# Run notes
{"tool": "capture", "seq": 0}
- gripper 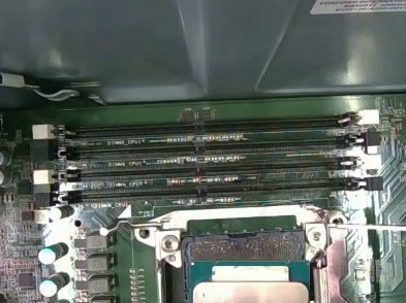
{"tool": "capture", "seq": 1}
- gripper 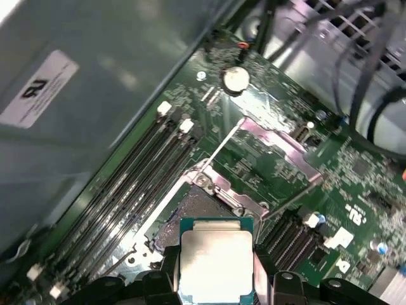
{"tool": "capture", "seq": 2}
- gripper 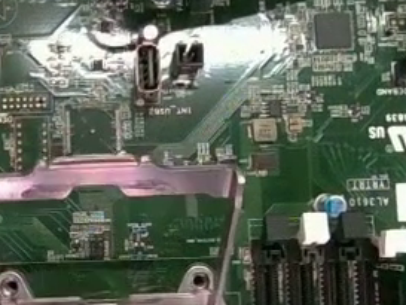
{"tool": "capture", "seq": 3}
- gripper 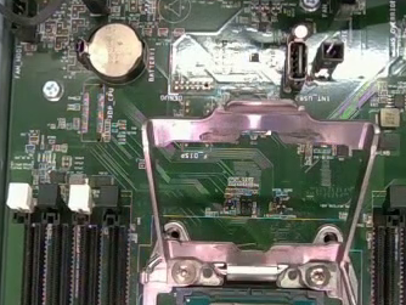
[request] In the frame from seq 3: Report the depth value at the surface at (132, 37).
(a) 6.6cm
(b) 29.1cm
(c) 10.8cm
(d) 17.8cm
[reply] (d)
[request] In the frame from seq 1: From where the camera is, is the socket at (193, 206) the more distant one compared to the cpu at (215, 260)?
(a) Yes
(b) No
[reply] (a)
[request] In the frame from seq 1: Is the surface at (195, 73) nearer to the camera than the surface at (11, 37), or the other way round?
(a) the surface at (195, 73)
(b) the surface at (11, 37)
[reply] (b)
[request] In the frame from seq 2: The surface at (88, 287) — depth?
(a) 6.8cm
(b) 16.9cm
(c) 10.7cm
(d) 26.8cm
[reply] (b)
